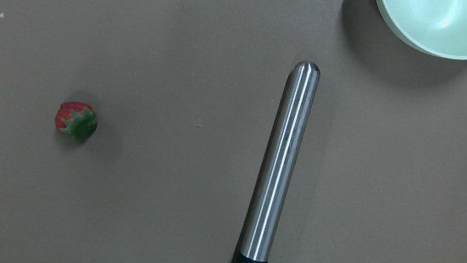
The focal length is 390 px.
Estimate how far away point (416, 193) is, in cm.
35.4
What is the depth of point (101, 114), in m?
0.350
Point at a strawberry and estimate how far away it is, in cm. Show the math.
Location: (75, 118)
Opposite edges: (57, 111), (95, 127)
Apparent span = √((95 − 57)² + (127 − 111)²) = 41 px
Actual span ≈ 3.3 cm
Distance = focal length × actual span ÷ apparent span = 390 × 3.3 ÷ 41 = 31.4 cm
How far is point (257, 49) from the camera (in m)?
0.359
